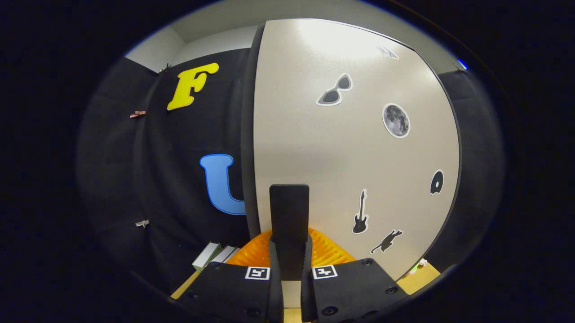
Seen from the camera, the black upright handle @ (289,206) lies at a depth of 10.7cm.
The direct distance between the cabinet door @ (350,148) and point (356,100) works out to 6.3cm.
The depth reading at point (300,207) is 10.7cm.
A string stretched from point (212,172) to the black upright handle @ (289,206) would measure 56.5cm.
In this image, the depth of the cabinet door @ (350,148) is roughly 14.1cm.
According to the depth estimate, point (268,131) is 13.7cm from the camera.
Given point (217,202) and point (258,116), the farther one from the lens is point (217,202).
